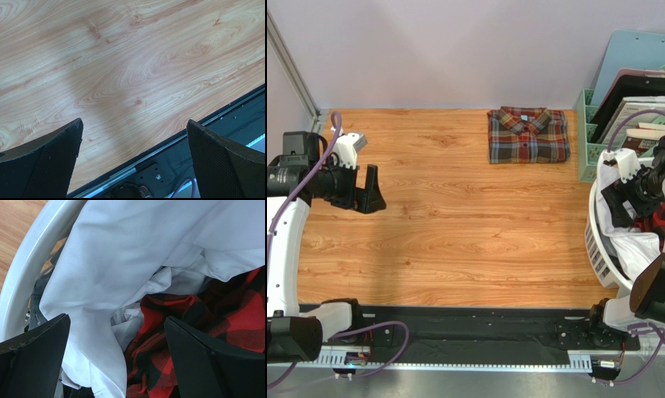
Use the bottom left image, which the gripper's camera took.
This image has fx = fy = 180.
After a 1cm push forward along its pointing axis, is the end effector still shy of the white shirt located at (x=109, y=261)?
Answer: Yep
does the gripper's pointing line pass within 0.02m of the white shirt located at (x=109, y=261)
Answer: Nope
